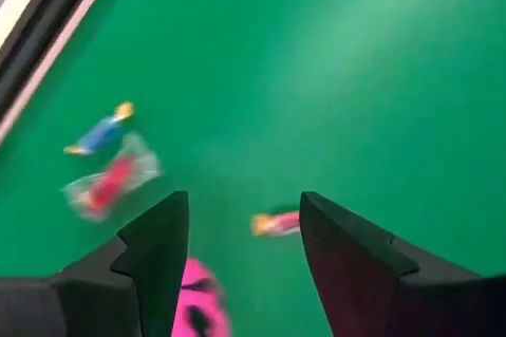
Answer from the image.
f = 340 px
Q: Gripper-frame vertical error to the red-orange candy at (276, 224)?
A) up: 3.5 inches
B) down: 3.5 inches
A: B
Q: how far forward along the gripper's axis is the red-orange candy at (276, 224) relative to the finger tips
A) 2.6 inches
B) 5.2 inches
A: B
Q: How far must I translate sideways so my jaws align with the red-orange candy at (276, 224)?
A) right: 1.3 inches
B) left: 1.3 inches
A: A
